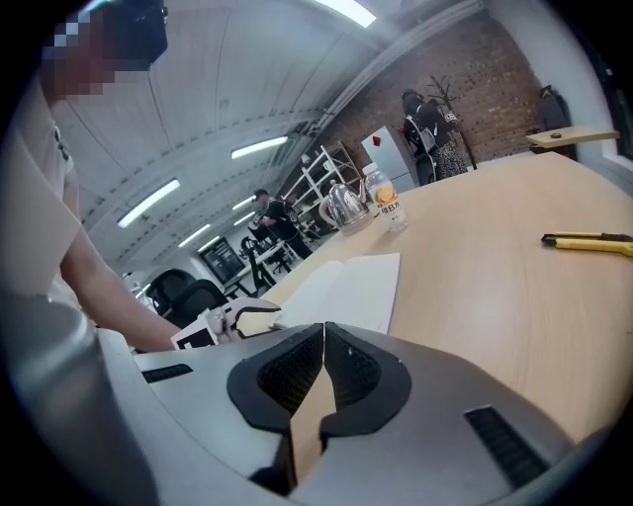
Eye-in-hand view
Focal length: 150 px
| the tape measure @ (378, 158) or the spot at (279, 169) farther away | no tape measure in view |
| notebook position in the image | (345, 292) |
